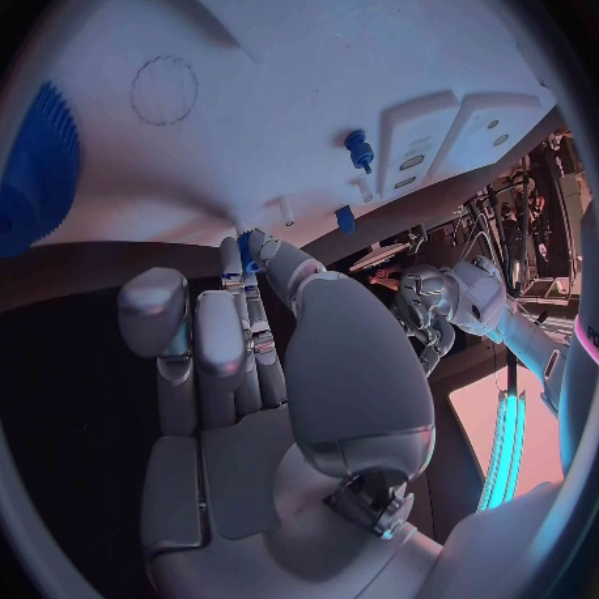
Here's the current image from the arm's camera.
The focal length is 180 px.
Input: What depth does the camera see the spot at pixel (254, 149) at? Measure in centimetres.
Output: Roughly 7.6 cm.
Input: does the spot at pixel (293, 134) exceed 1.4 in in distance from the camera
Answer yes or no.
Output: Yes.
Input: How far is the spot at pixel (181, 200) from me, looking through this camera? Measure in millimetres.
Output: Roughly 81 mm.
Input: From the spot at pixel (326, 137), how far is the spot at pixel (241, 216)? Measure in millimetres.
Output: Roughly 79 mm.
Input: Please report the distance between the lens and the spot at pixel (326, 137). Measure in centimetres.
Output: Roughly 8.7 cm.
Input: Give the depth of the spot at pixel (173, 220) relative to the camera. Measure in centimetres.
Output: Roughly 9.1 cm.
